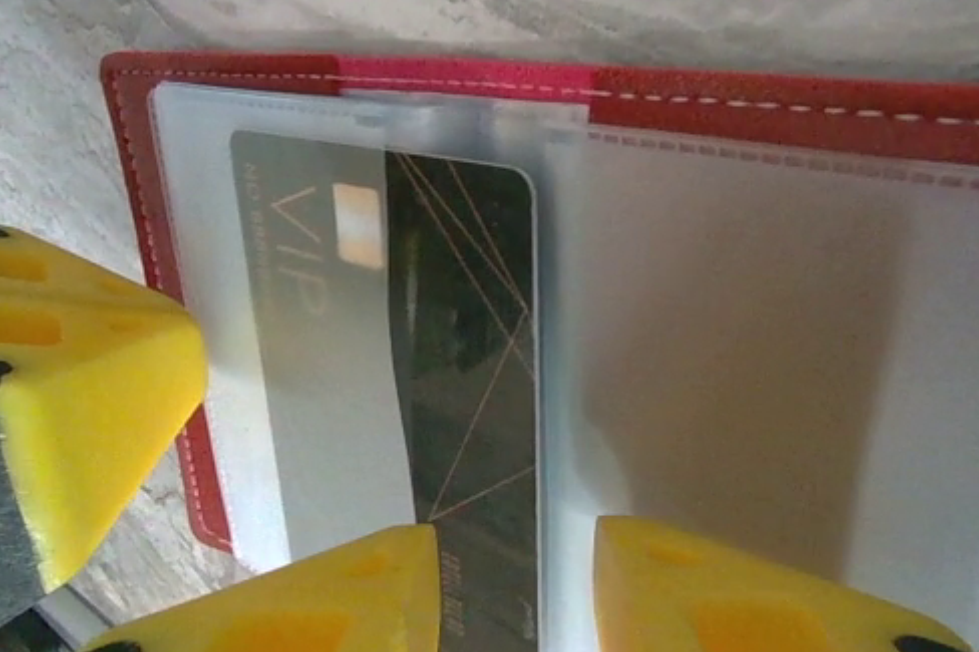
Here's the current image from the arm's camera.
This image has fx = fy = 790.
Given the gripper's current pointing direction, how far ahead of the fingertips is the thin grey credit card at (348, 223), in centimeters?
3.2 centimeters.

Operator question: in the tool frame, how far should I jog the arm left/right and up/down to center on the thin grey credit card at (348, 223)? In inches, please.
Left 0.9 inches / up 1.2 inches.

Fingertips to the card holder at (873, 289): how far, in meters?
0.051 meters.

